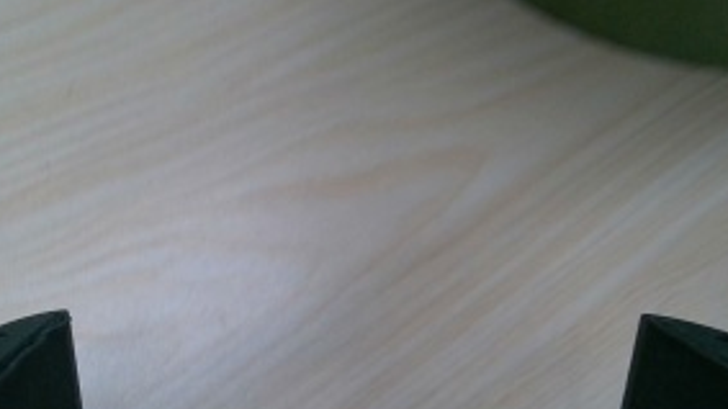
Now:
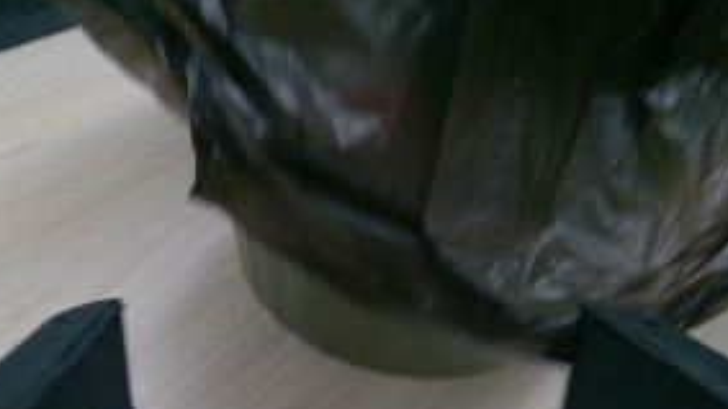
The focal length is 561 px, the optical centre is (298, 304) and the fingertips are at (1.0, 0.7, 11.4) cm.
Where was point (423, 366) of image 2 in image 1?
[685, 48]
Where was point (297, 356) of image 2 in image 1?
[511, 18]
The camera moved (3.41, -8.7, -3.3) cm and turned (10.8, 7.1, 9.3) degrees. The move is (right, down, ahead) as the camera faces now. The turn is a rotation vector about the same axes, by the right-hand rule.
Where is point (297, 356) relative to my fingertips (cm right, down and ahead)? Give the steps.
Match in image 1: (511, 18)
Lens distortion: small
With the camera's turn undone = (511, 18) rotated by (-10.8, -7.1, -9.3) degrees = (387, 126)
Shift in y = 126 - 356 = -230 px
Pixels from centre = 126 - 304 = -178 px
Depth = (focal length * move down - pixels from centre * move ahead) / shift = (561 * (-8.7) - (-178) * (-3.3)) / (-230) = (-4880.7 - 587.4) / (-230) = -5468.1 / (-230) = 23.8 cm
Right of the camera = (x - centre x) * depth / focal length = (297 - 298) * 23.8 / 561 = 0.0 cm
Down from the camera = (y - centre y) * depth / focal length = (356 - 304) * 23.8 / 561 = 2.2 cm
Offset = (right, down, depth) - fingertips = (0.0, 2.2, 23.8) - (1.0, 0.7, 11.4) = (-1.0, 1.5, 12.4) cm
Would the fingertips close on that exact spot? no
